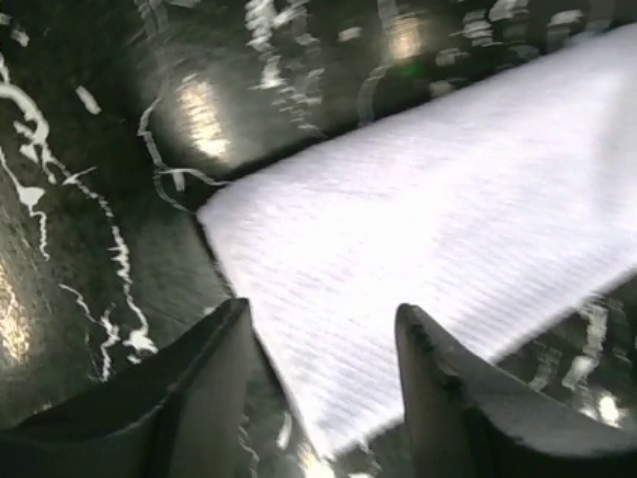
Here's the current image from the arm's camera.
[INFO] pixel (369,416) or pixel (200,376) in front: Pixel (200,376)
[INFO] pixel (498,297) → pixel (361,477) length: 116 mm
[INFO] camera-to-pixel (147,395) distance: 84 mm
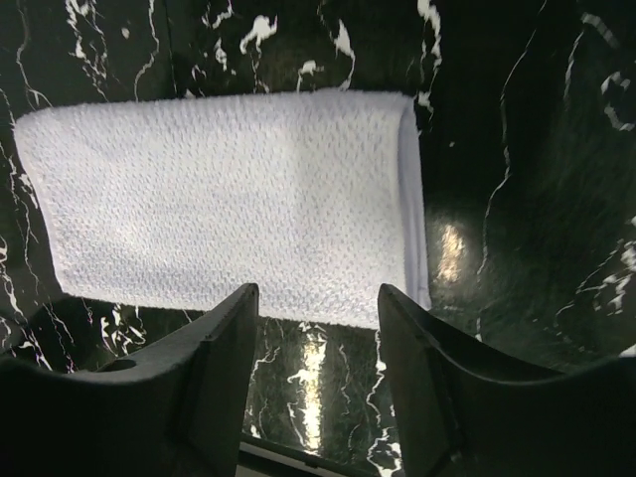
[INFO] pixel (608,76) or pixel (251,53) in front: Pixel (608,76)
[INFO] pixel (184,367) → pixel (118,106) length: 189 mm
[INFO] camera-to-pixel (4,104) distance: 261 mm
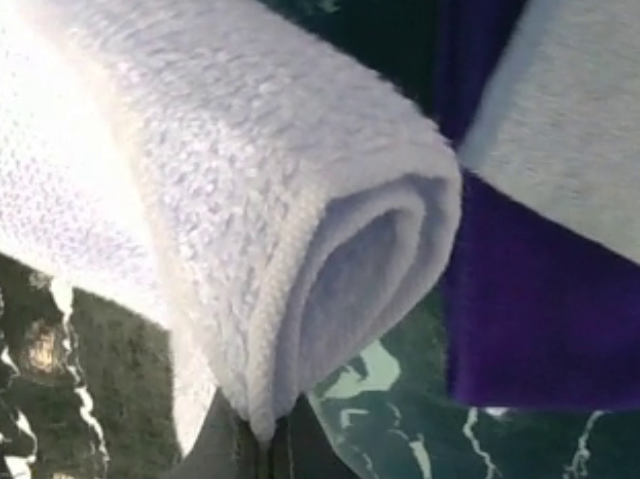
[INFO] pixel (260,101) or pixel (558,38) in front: Pixel (260,101)
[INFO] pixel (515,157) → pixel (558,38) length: 32 mm
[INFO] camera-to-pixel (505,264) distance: 236 mm
